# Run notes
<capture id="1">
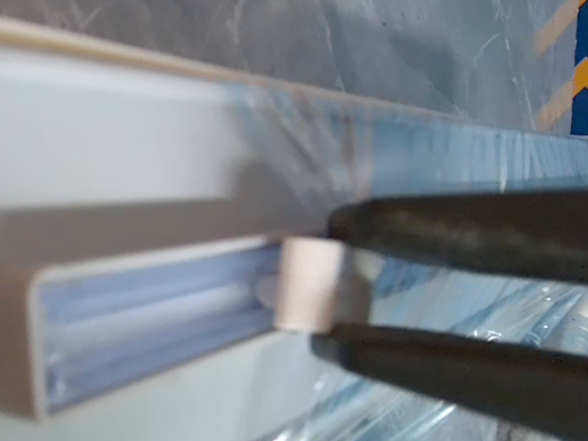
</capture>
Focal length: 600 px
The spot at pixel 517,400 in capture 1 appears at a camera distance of 8.2 centimeters.
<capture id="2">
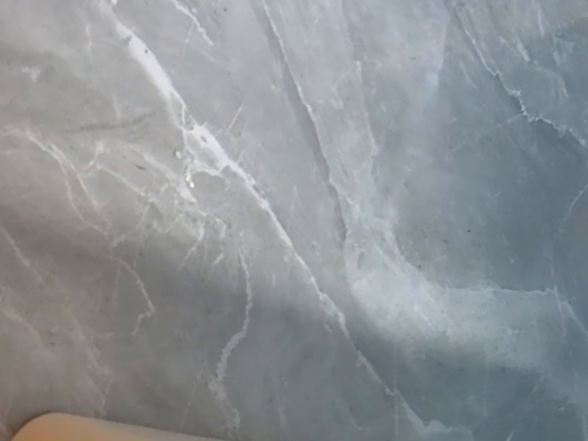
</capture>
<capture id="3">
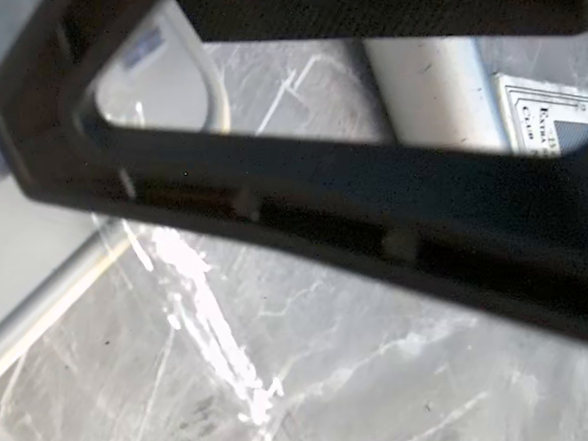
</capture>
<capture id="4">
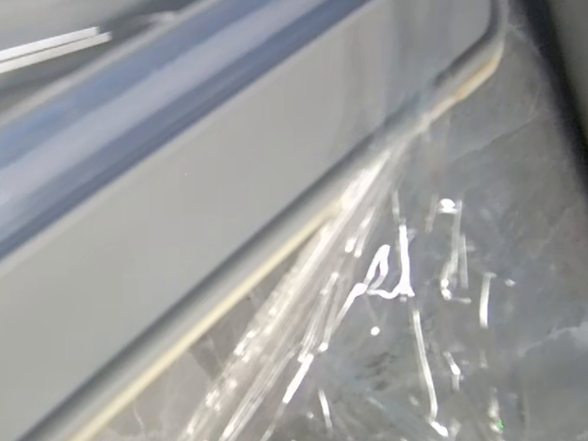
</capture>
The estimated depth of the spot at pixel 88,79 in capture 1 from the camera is 6.2 centimeters.
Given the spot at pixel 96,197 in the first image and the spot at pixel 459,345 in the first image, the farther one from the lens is the spot at pixel 459,345 in the first image.
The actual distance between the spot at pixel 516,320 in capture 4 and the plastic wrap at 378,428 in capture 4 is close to 7.0 centimeters.
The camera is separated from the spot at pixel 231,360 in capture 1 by 8.5 centimeters.
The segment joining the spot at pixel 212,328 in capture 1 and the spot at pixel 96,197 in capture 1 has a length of 2.6 centimeters.
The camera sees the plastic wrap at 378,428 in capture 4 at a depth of 17.2 centimeters.
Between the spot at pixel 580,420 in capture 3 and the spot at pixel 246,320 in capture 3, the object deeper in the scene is the spot at pixel 580,420 in capture 3.
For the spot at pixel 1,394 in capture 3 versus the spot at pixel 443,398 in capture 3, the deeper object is the spot at pixel 443,398 in capture 3.
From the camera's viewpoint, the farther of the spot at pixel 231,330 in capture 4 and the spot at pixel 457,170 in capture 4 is the spot at pixel 457,170 in capture 4.
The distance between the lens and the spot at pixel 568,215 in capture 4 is 25.6 centimeters.
